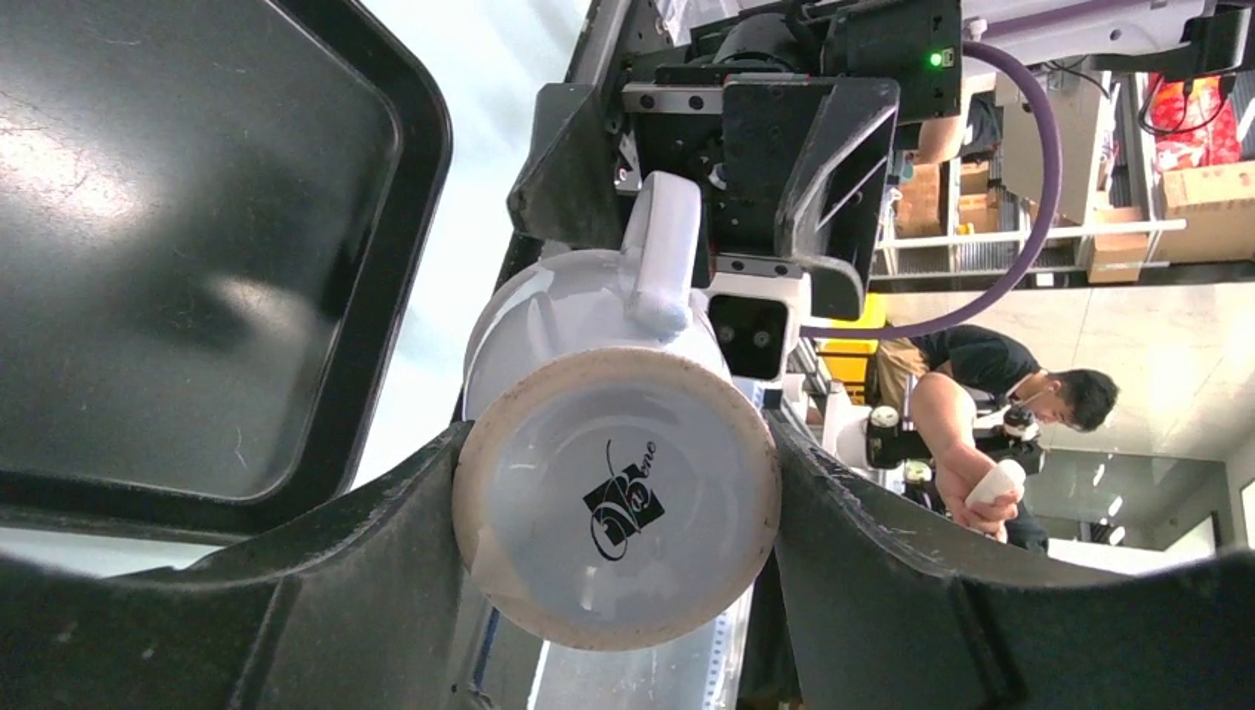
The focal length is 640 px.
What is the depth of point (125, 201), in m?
0.231
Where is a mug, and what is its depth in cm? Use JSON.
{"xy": [616, 477], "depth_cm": 13.0}
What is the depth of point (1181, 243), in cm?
353.2
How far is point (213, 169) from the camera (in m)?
0.258
